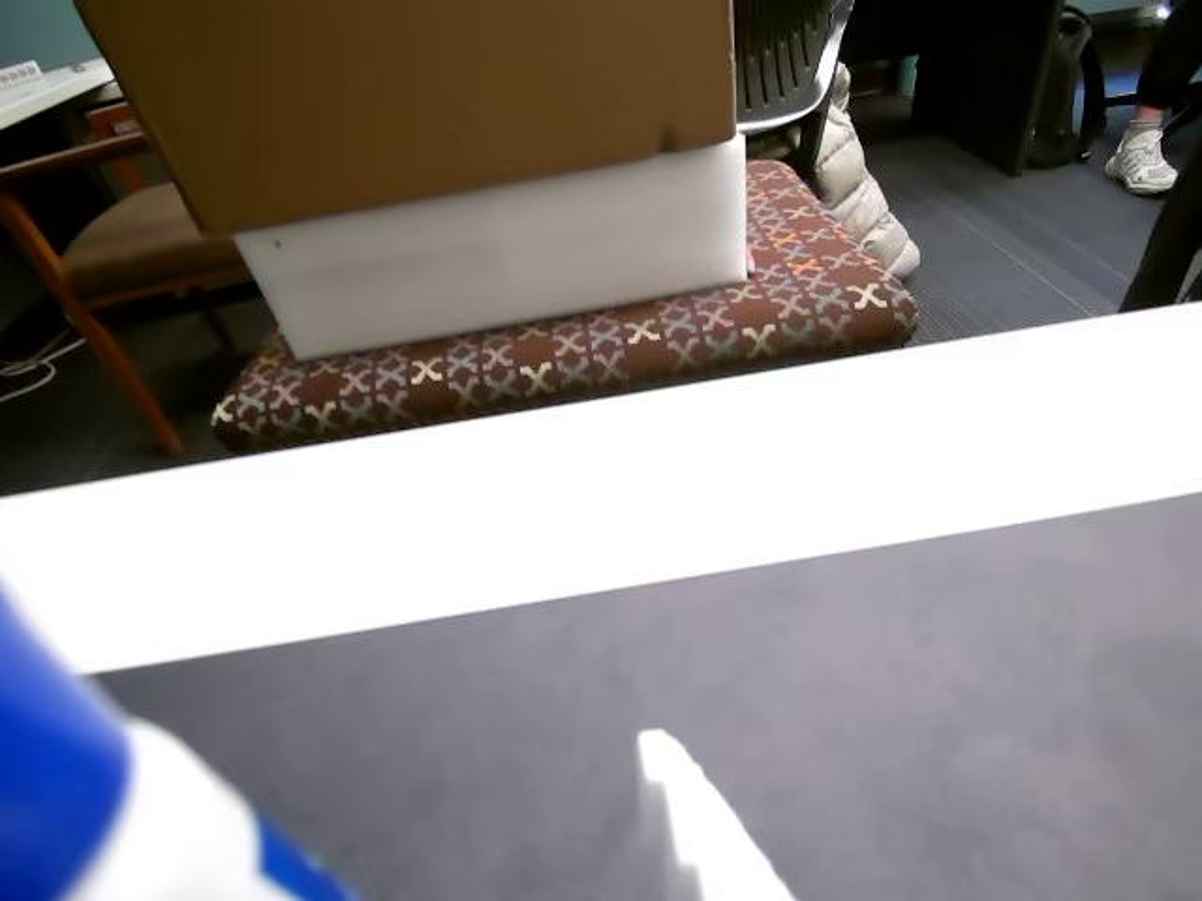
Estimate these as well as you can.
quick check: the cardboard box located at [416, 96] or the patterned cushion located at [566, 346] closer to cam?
cardboard box
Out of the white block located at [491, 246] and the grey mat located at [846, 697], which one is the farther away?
white block
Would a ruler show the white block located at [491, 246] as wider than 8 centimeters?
Yes.
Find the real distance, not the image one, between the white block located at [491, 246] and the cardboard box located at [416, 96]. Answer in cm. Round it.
11
